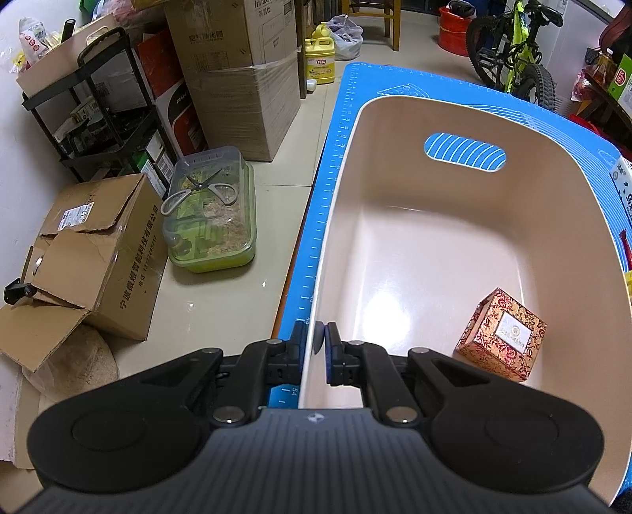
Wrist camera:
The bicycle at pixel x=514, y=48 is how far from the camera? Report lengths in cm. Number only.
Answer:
64.3
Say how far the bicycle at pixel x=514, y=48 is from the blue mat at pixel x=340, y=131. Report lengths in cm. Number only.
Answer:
91.1
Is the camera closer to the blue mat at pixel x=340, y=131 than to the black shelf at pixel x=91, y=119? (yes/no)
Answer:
yes
